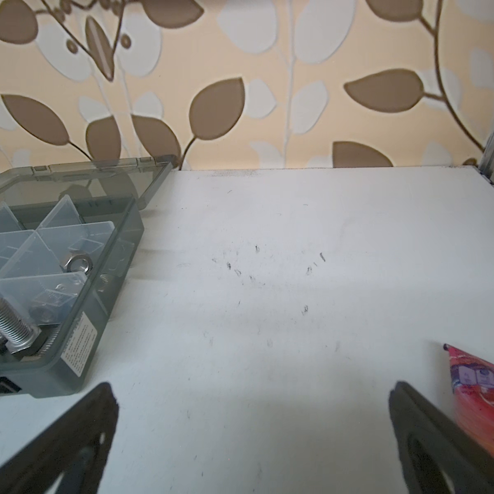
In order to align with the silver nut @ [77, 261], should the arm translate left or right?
Left
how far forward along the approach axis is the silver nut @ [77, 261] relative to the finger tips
16.9 cm
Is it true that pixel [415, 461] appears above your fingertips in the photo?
No
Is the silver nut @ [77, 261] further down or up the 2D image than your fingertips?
Up
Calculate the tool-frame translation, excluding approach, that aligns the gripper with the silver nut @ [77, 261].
16.8 cm to the left, 4.6 cm down
